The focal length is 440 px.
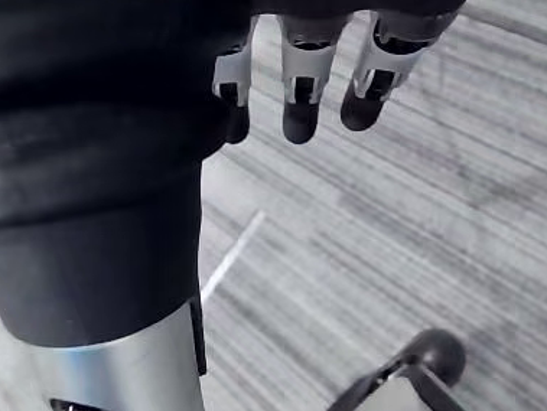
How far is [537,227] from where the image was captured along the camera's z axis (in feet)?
1.58

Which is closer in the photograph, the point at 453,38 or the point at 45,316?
the point at 45,316

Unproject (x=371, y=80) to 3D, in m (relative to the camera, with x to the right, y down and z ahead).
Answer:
(0.035, -0.046, 0.168)

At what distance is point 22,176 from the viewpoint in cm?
4.9

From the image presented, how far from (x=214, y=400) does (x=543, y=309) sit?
0.39 m

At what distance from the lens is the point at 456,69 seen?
0.55 metres

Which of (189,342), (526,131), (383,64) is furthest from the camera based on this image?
(526,131)

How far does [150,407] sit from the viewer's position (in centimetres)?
6.4

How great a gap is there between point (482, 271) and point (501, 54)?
0.819ft

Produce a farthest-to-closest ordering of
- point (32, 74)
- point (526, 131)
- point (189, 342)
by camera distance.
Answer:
point (526, 131) > point (189, 342) > point (32, 74)

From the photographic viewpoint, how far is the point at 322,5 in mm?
90

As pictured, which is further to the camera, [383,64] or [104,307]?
[383,64]

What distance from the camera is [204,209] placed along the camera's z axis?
2.077 feet

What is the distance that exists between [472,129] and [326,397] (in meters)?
0.35

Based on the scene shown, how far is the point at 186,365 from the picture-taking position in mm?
68

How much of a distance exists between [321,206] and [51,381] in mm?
516

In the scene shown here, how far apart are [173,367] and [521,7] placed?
61.0cm

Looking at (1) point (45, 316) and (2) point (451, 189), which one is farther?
(2) point (451, 189)

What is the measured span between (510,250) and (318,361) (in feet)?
0.79

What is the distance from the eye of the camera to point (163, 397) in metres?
0.07

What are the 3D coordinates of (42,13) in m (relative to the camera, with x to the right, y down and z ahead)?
(-0.024, -0.020, 0.045)

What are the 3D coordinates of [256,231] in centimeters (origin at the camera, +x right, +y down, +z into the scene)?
(-2.5, 3.6, 59.4)

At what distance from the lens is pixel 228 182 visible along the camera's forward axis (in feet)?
2.07
